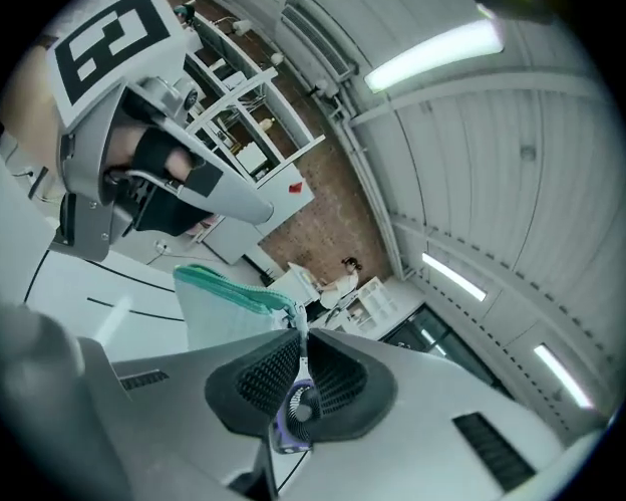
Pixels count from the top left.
Measure point (309, 245) to point (410, 226), straight line. In m, please. No need to be exact. Digits only.
Answer: 1.9
I'm checking: point (230, 145) further than 3.2 metres from the camera?
Answer: Nope
Report the depth value at point (411, 156). In m, please. No need to be exact. Digits only.
Answer: 1.6
Looking at this photo, what's the depth of point (309, 245)? In m, please. No need to be exact. Digits only.
Answer: 2.9
Of point (314, 290) and point (377, 175), which is a longer way from the camera?
Answer: point (377, 175)
